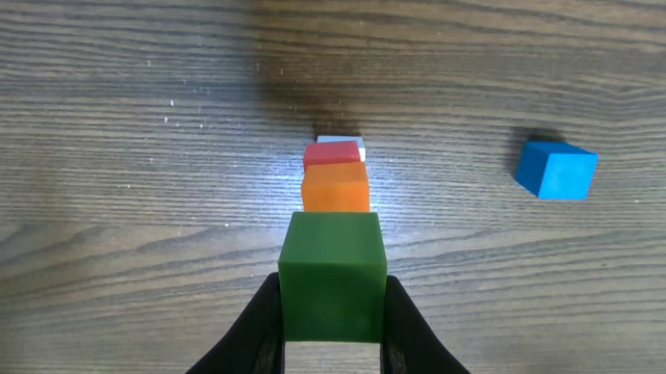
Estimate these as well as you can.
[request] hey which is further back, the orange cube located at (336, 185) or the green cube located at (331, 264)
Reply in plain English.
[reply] Of the pair the orange cube located at (336, 185) and the green cube located at (331, 264), the one farther out is the orange cube.
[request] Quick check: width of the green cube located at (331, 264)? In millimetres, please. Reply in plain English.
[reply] Side to side, the width of the green cube located at (331, 264) is about 26 mm.
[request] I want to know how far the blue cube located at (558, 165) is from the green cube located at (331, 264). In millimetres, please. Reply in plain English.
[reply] The actual distance between the blue cube located at (558, 165) and the green cube located at (331, 264) is close to 157 mm.
